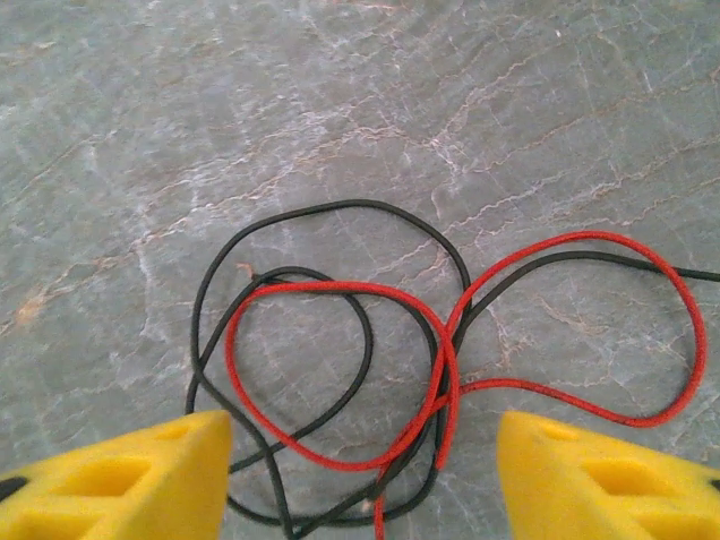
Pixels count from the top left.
Question: What's the depth to the spot at (x=242, y=457)?
Answer: ~0.186 metres.

Question: What's the depth to the spot at (x=106, y=285)?
Answer: ~0.207 metres.

Question: What's the depth to the spot at (x=251, y=134)?
Answer: ~0.209 metres.

